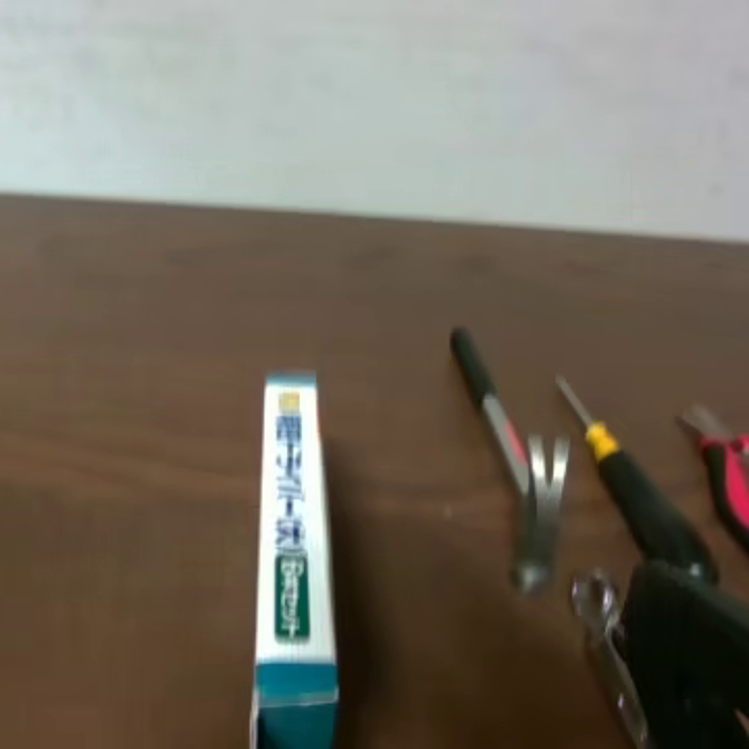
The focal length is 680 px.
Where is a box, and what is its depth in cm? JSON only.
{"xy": [296, 637], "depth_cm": 16.2}
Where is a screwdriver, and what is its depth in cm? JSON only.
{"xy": [666, 539], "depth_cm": 27.9}
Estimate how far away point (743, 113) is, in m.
0.512
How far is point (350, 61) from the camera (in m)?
0.520
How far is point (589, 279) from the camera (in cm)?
50.2
